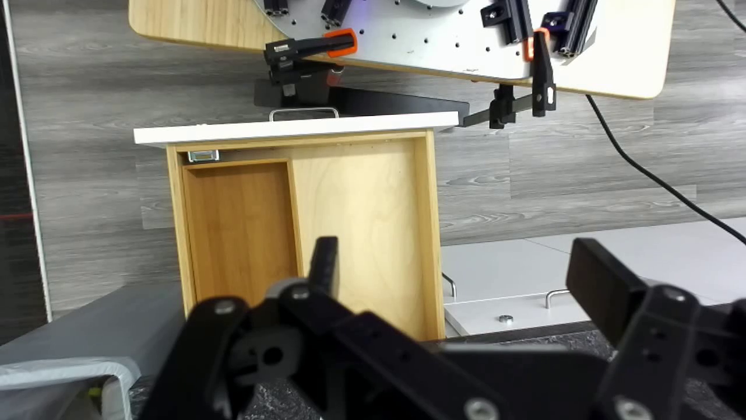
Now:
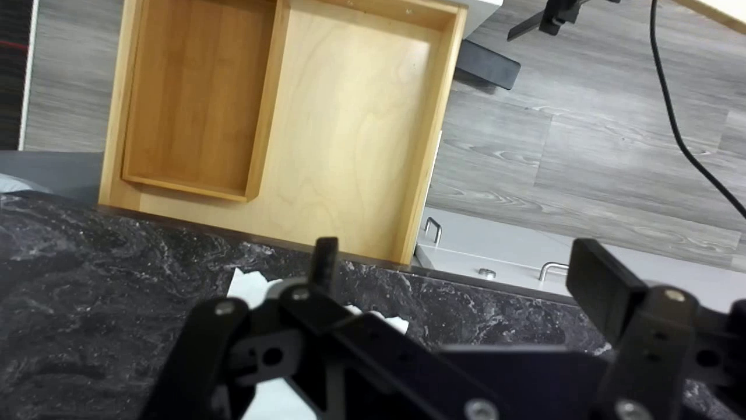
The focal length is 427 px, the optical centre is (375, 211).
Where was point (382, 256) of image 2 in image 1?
[418, 330]
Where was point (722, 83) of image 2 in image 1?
hidden
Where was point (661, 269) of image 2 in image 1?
[641, 240]
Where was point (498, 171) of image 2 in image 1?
[477, 195]
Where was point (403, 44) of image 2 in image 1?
[387, 159]
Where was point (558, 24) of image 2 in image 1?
[503, 123]
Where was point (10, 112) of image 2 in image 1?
[30, 276]
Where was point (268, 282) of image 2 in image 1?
hidden
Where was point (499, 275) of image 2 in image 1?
[515, 317]
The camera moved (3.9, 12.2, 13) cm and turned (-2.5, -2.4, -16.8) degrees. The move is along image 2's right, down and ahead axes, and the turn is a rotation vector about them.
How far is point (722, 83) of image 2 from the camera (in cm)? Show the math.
Match in image 1: hidden, so can't triangulate
Estimated depth ~ 133.3 cm
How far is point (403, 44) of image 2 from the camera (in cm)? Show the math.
Match in image 1: (387, 159)
Lens distortion: small
Without the rotation = (387, 159) rotated by (2.5, 2.4, 16.8) degrees = (422, 148)
Shift in y = 148 - 44 = 104 px
Pixels from centre = 148 - 211 = -63 px
Depth = (focal length * move down - pixels from centre * move ahead) / shift = (427 * 12.2 - (-63) * 13) / 104 = (5209.4 - (-819)) / 104 = 6028.4 / 104 = 58.0 cm
